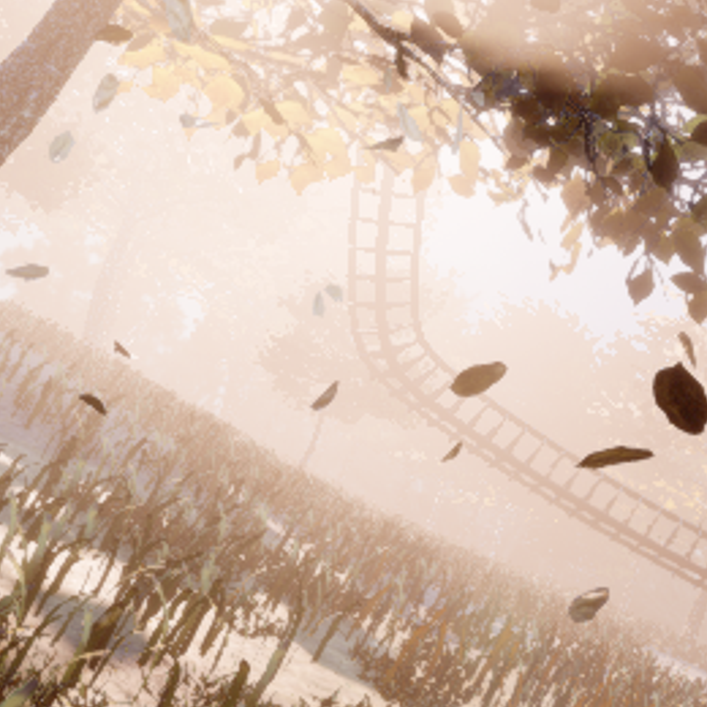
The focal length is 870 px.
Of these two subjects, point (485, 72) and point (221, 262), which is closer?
point (485, 72)

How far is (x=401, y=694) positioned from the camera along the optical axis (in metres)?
10.7

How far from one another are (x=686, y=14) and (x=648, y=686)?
643 inches

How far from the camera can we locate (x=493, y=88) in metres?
8.10

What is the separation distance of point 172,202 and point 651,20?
4725 cm

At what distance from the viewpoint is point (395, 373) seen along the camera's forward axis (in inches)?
1172

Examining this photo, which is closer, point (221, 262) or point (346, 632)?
point (346, 632)

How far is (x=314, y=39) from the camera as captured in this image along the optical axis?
1190 centimetres

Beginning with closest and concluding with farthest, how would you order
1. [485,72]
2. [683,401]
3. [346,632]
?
1. [683,401]
2. [485,72]
3. [346,632]

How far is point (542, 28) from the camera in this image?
8.13 m

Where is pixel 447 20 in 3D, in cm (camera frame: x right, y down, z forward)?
(72, -230, 639)

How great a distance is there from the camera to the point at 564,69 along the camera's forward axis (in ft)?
25.5

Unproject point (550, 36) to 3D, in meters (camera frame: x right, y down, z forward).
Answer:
(1.69, -2.58, 7.40)

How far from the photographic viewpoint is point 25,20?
120 ft

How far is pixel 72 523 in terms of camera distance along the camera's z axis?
11.8 metres

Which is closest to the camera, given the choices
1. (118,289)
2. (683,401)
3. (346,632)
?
(683,401)

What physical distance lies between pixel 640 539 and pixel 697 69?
2792cm

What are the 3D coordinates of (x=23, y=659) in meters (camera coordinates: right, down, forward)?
(-2.45, 2.36, 6.82)

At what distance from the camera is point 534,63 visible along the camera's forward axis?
7.68 meters

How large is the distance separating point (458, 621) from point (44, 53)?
1471 cm

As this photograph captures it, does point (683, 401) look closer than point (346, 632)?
Yes

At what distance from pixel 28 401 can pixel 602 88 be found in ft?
42.5

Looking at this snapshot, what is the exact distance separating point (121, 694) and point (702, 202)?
6.30 meters
